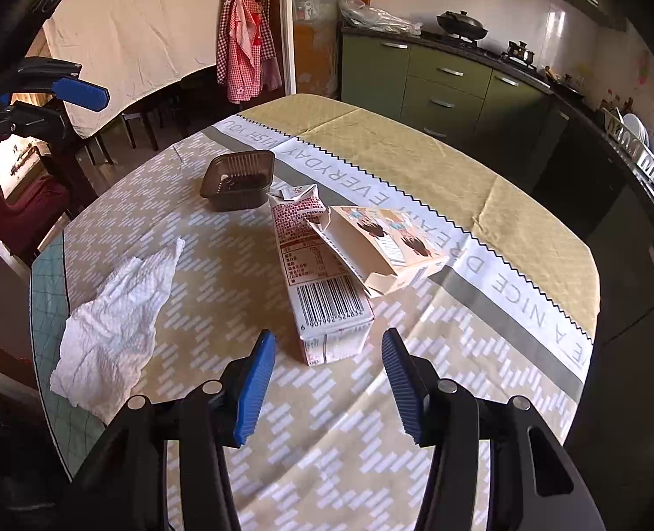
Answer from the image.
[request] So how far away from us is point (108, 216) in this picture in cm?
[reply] 25.2
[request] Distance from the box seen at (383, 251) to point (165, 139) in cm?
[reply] 246.6
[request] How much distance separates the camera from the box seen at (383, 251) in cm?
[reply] 13.2
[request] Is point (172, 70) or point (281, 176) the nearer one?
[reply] point (281, 176)
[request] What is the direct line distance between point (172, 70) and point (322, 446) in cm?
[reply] 116.1
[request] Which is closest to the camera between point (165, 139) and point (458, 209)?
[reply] point (458, 209)
